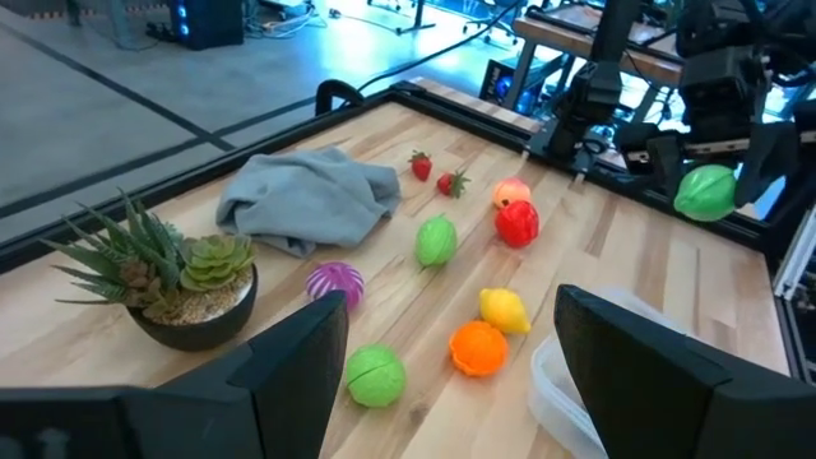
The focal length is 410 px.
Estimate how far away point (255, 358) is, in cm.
6.8
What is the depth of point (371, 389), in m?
0.33
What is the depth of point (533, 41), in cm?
187.9
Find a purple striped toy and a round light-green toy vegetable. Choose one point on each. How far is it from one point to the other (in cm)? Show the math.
Purple striped toy: at (335, 276), depth: about 40.3 cm
Round light-green toy vegetable: at (437, 230), depth: about 48.6 cm
Offset across the image: about 11.4 cm
Depth offset = 48.6 - 40.3 = 8.3 cm
Total distance = sqrt(offset across the image^2 + depth offset^2) = sqrt(11.4^2 + 8.3^2) = 14.1 cm
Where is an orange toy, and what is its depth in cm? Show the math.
Position in the image: (477, 343)
Edge pixels: (450, 348), (506, 348)
Size in pixels = 506 - 450 = 56 px
Physical size: about 5.2 cm
Depth = focal length * physical size / size in pixels = 410 * 5.2 / 56 = 38.1 cm
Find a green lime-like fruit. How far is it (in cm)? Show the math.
Position in the image: (375, 370)
Edge pixels: (376, 344), (376, 407)
Size in pixels = 407 - 344 = 63 px
Physical size: about 4.9 cm
Depth = focal length * physical size / size in pixels = 410 * 4.9 / 63 = 31.9 cm
